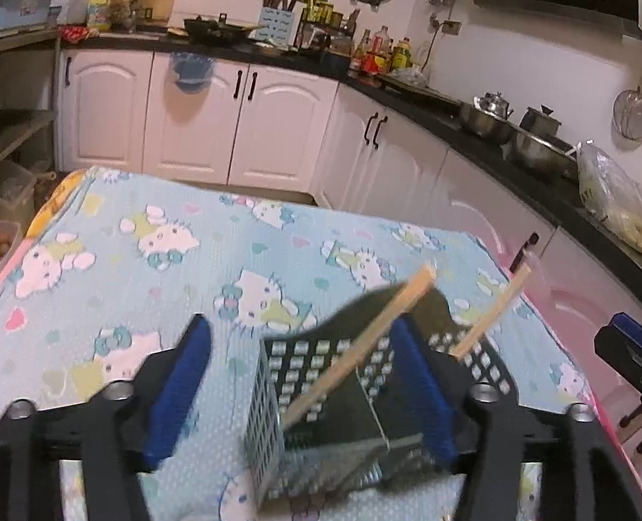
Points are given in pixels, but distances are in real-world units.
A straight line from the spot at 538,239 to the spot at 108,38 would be 62.9 in long.
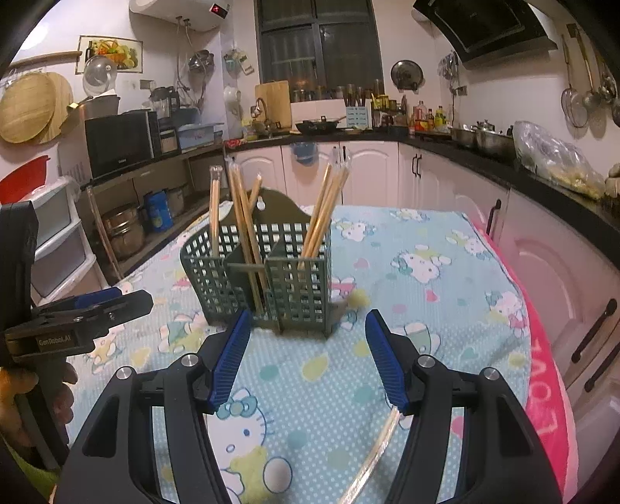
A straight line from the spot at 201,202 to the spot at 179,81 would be 43.9 in long.
